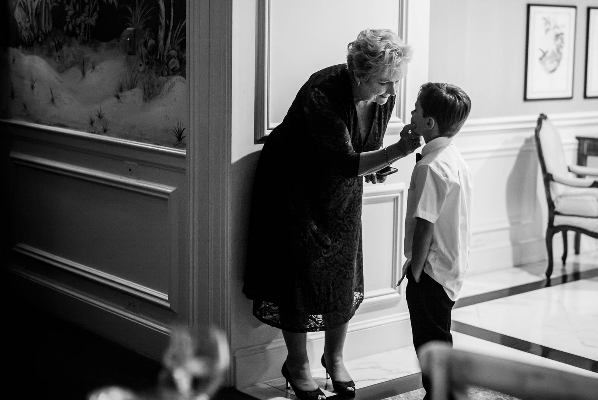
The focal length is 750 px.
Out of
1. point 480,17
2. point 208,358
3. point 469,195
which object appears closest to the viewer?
point 208,358

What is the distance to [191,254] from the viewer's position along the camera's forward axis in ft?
10.7

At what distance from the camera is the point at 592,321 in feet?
14.0

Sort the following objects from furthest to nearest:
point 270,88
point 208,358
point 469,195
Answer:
point 270,88 > point 469,195 > point 208,358

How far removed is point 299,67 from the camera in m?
3.18

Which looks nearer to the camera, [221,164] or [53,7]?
[221,164]

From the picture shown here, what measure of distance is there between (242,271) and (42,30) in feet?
6.35

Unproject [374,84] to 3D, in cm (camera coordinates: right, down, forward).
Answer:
(28, -43, 278)

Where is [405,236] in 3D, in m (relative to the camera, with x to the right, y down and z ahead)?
(0.38, 0.13, 2.69)

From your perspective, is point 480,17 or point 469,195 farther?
point 480,17

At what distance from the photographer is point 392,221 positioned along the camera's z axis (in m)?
3.62

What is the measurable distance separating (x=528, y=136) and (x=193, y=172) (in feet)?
10.9

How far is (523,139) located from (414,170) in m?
3.29

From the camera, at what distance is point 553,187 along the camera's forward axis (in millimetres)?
5348

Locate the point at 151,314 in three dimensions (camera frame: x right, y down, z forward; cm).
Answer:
(-70, 54, 356)

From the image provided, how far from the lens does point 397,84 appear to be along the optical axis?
9.30ft

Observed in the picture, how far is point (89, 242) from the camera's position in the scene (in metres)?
3.92

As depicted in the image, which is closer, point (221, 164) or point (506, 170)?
point (221, 164)

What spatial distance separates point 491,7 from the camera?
527 cm

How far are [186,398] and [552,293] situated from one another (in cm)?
454

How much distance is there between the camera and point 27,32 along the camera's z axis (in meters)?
4.21

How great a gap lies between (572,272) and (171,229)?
10.9 feet

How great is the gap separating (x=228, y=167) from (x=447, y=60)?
260cm
